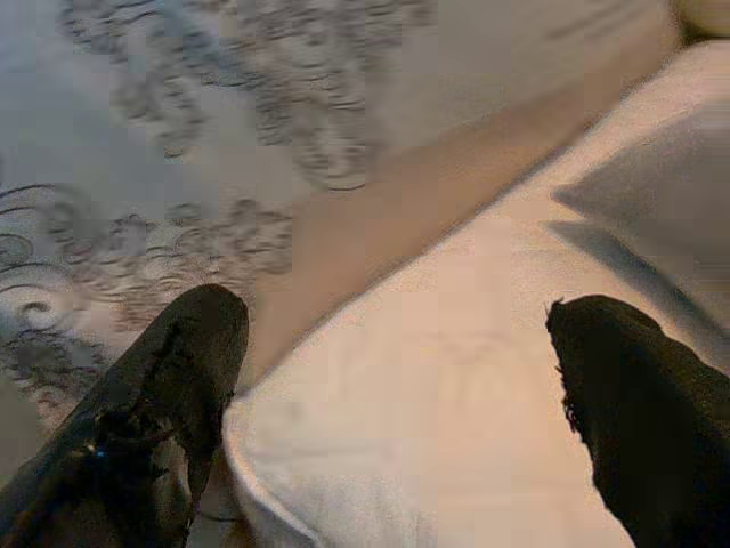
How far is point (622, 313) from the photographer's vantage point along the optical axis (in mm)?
85

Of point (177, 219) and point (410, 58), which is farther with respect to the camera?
point (410, 58)

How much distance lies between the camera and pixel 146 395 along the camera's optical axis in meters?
0.064

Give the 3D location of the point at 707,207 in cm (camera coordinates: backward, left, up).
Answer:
(-28.6, -21.0, 3.8)

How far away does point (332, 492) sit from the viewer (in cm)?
28.8

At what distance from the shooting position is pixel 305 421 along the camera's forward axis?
0.319 meters

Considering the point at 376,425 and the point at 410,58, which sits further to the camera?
the point at 410,58

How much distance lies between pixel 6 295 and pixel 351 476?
8.64 inches

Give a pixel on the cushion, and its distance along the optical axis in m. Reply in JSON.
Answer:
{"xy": [662, 194], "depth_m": 0.314}

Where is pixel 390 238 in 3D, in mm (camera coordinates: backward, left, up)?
(-395, -20, 26)

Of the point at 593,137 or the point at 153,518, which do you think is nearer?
the point at 153,518

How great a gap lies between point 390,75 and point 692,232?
239 millimetres

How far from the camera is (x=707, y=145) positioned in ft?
0.998

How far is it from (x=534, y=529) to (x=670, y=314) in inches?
7.48

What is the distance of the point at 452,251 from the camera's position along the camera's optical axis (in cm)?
43.4

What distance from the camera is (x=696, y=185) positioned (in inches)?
11.68

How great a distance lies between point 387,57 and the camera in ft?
1.197

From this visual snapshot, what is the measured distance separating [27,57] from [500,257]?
362 mm
